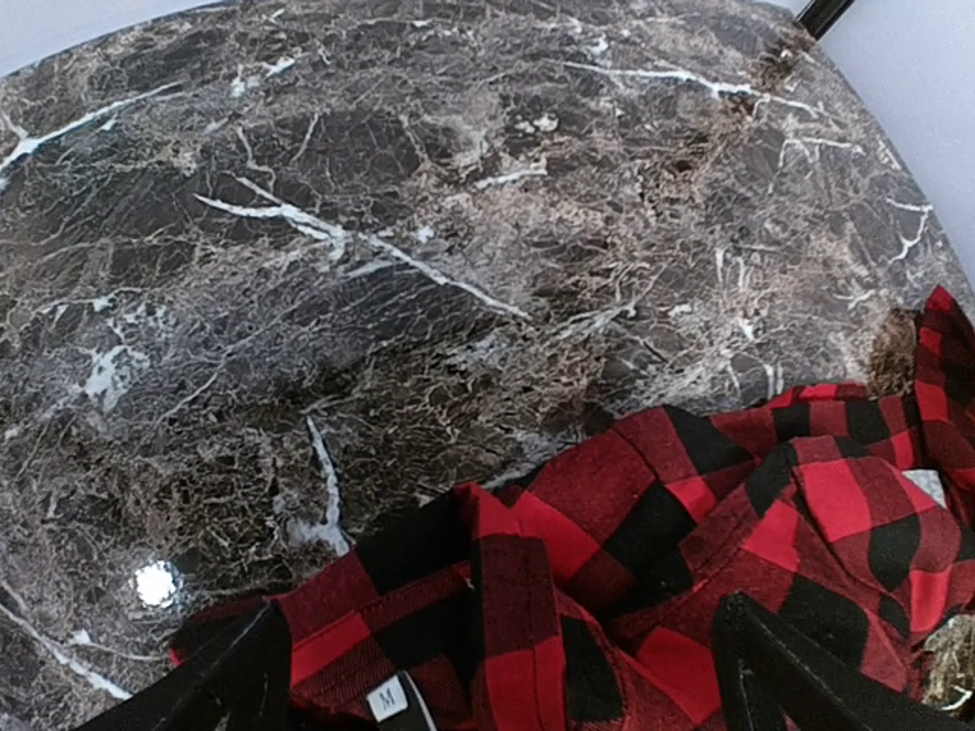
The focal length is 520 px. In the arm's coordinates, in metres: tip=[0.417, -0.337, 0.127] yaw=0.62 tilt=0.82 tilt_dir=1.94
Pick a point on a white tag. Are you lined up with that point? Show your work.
White tag: at (387, 699)
Where the gripper would land if it went straight down: (447, 614)
Error right in the image ≈ -0.017 m
Error up in the image ≈ -0.024 m
Image right, in the arm's axes = (cos(yaw), sin(yaw)) = (cos(0.62), sin(0.62)) = (0.814, 0.581)
Image up, in the arm's axes = (-sin(yaw), cos(yaw)) = (-0.581, 0.814)
Move = error right · image right + error up · image up = -0.017 · (0.814, 0.581) + (-0.024) · (-0.581, 0.814) = (0.000, -0.029) m
Goal = tip + move = (0.417, -0.337) + (0.000, -0.029) = (0.417, -0.366) m
Length of the move = √(0.000² + (-0.029)²) = 0.029 m
Lined up (within 0.02 m)? 0.029 ≥ 0.02, so no
